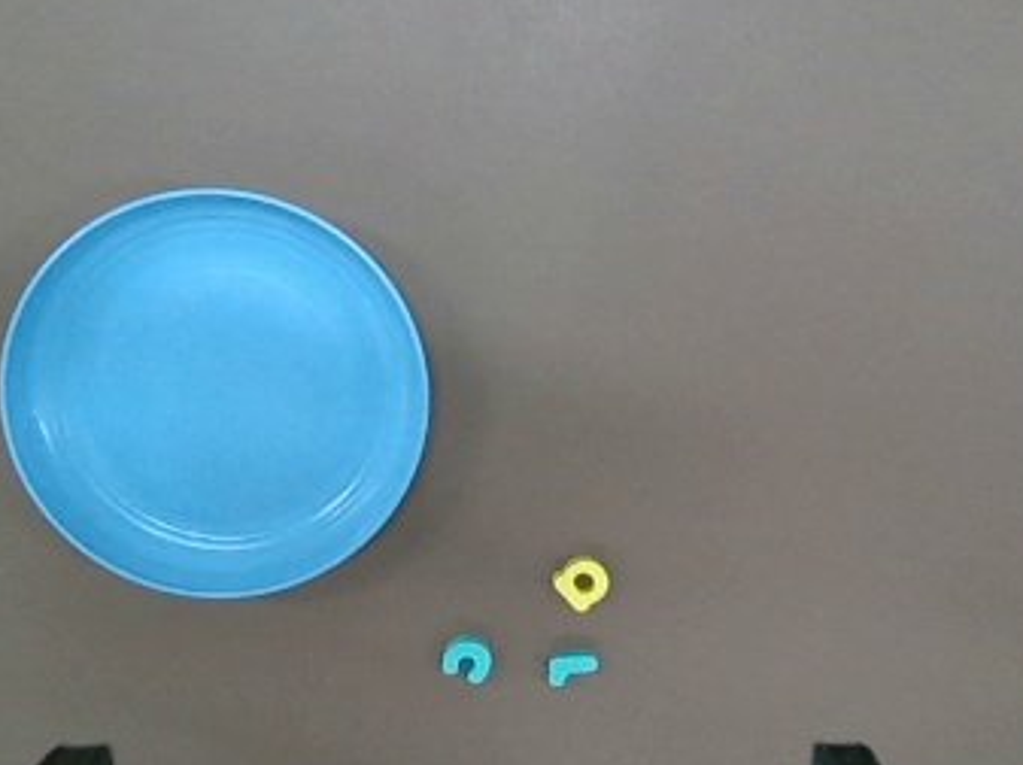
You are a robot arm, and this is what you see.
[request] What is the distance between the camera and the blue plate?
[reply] 569 millimeters
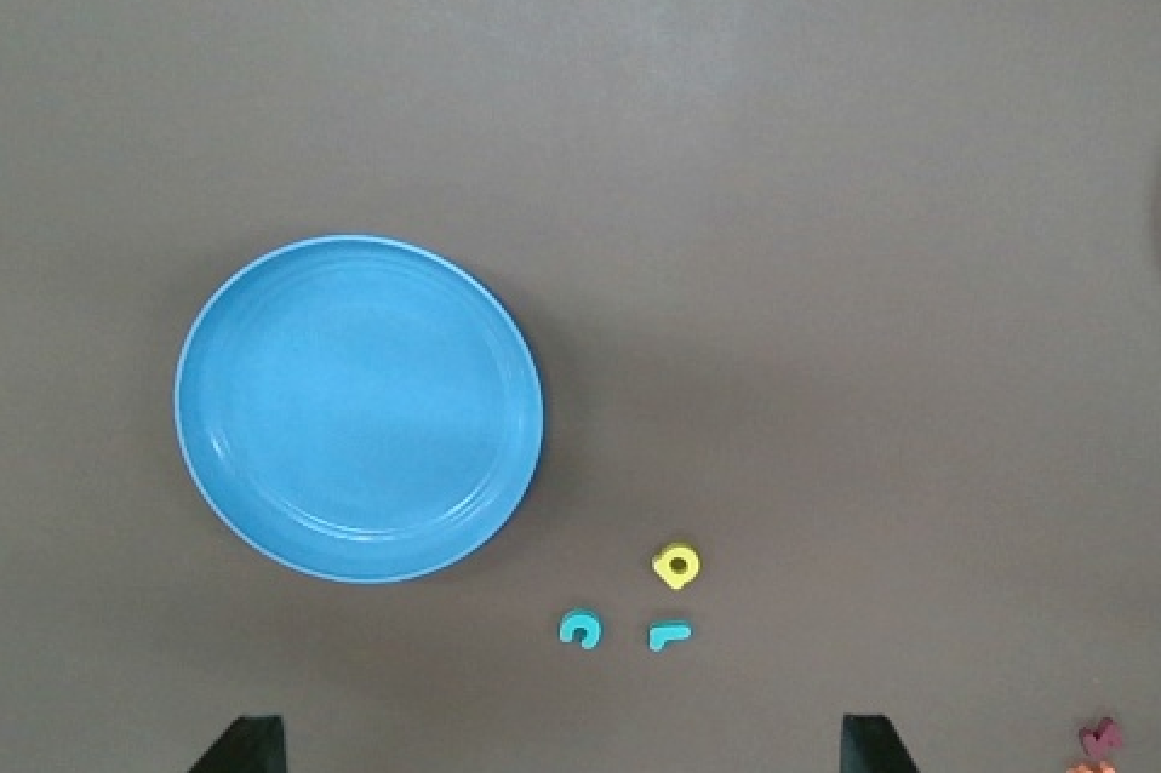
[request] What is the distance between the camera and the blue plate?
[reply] 528 millimeters
